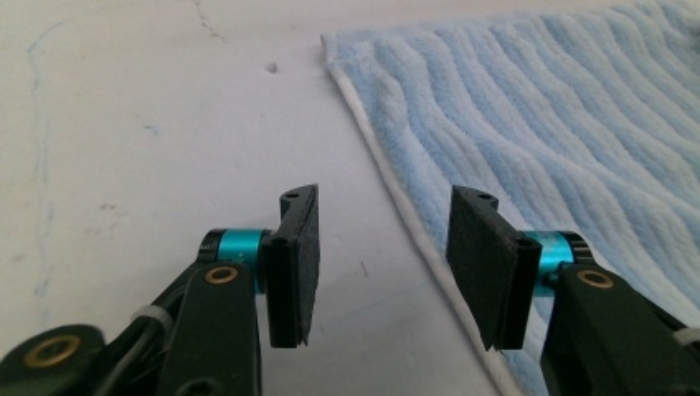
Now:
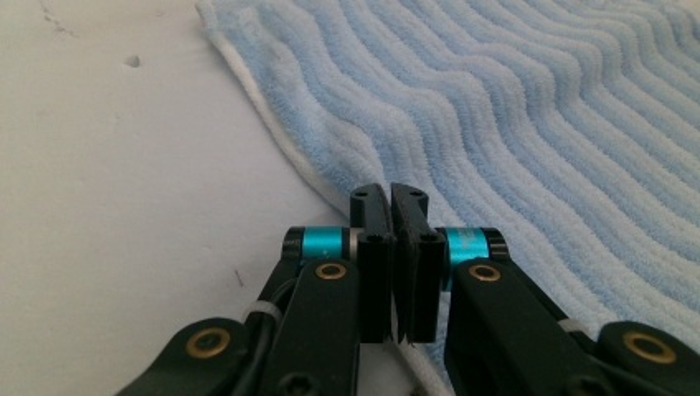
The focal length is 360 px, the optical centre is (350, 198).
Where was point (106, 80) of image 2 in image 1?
[250, 81]
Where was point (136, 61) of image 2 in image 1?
[274, 68]
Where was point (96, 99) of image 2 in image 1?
[242, 98]
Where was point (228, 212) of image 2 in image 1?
[353, 209]
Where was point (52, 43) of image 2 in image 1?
[207, 46]
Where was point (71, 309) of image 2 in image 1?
hidden
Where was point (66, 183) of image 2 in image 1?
[222, 167]
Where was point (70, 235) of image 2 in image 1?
[227, 211]
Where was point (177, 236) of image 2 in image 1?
hidden
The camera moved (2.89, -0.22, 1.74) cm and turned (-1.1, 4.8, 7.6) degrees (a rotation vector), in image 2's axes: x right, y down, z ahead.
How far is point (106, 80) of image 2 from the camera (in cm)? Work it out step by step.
Same point in image 1: (250, 81)
Lens distortion: small
Without the rotation = (250, 81) rotated by (1.1, -4.8, -7.6) degrees = (200, 87)
Parallax in x = 200 − 106 = 94 px
Pixels from centre = 200 − 350 = -150 px
Depth = (focal length × move right − pixels from centre × move ahead) ÷ parallax = (360 × 2.89 − (-150) × 1.74) ÷ 94 = (1040.4 − (-261)) ÷ 94 = 1301.4 ÷ 94 = 13.8 cm
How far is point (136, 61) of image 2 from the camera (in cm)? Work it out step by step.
Same point in image 1: (274, 68)
Lens distortion: small
Without the rotation = (274, 68) rotated by (1.1, -4.8, -7.6) degrees = (224, 71)
Parallax in x = 224 − 136 = 88 px
Pixels from centre = 224 − 350 = -126 px
Depth = (focal length × move right − pixels from centre × move ahead) ÷ parallax = (360 × 2.89 − (-126) × 1.74) ÷ 88 = (1040.4 − (-219.24)) ÷ 88 = 1259.64 ÷ 88 = 14.3 cm
